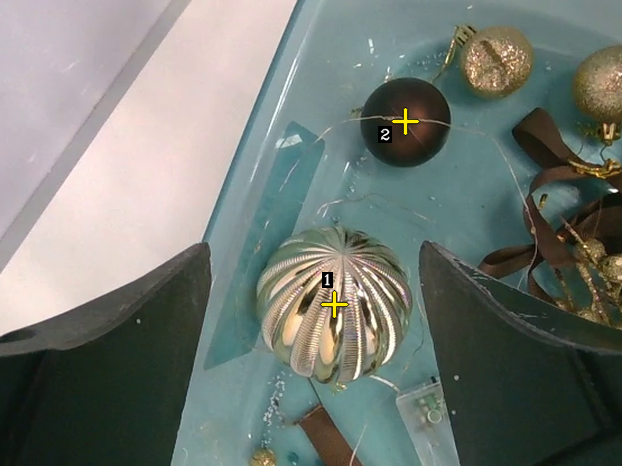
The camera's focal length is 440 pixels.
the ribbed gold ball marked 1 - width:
7.1 centimetres
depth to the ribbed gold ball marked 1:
18.8 centimetres
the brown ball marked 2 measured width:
4.6 centimetres
